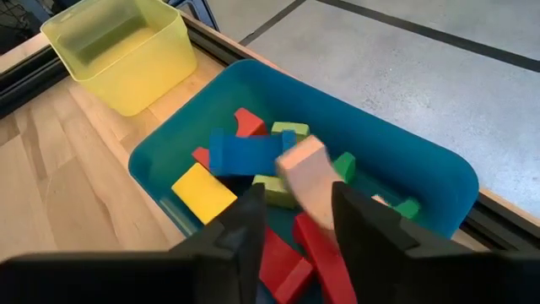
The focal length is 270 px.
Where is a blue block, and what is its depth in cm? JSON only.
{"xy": [242, 155], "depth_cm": 20.5}
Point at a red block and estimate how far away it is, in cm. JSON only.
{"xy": [285, 274], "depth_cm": 16.6}
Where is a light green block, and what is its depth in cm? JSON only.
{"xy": [278, 197], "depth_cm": 20.0}
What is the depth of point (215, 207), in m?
0.20
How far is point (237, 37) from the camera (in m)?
1.82
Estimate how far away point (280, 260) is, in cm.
17.2
